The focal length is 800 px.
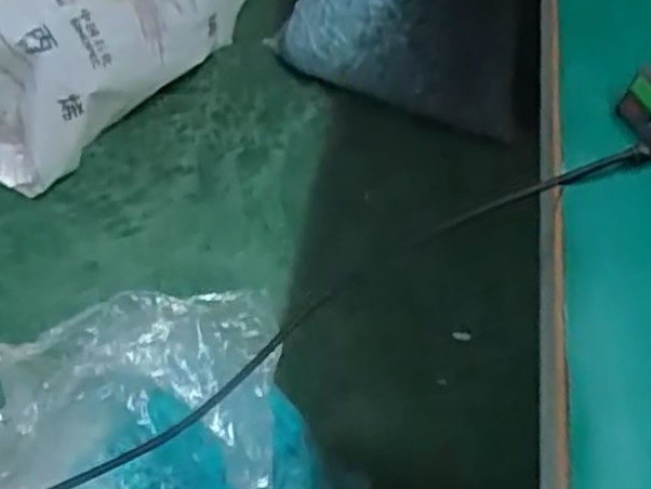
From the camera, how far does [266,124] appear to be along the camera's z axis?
1530 millimetres

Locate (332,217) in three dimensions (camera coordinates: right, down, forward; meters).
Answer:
(0.009, -0.046, 1.438)

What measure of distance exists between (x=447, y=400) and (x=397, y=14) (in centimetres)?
66.7

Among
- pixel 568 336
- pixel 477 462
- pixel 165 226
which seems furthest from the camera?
pixel 165 226

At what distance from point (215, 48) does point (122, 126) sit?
0.228 m

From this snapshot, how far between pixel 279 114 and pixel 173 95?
0.211 meters

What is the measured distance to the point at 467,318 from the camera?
135.1 cm

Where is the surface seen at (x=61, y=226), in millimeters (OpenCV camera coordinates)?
(-446, -31, 1302)

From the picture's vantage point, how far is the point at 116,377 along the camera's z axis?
2.209ft

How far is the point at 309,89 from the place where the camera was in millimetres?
1609

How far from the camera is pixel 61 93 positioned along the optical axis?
4.163 feet

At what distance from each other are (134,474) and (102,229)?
2.238 ft

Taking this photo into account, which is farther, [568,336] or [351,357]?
[351,357]

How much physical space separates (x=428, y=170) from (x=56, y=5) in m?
0.709

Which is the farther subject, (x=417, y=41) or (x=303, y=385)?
(x=417, y=41)

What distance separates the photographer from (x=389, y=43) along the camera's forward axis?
4.841ft

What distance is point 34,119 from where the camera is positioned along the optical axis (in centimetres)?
130.1

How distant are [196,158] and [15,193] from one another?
321 mm

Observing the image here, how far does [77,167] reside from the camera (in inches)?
53.38

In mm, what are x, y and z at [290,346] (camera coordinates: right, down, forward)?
(-57, 161, 1247)

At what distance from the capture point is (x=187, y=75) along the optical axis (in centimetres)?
153.8

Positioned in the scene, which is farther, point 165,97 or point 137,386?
point 165,97

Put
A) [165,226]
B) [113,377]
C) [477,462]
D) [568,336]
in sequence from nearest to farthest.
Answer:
[568,336] < [113,377] < [477,462] < [165,226]
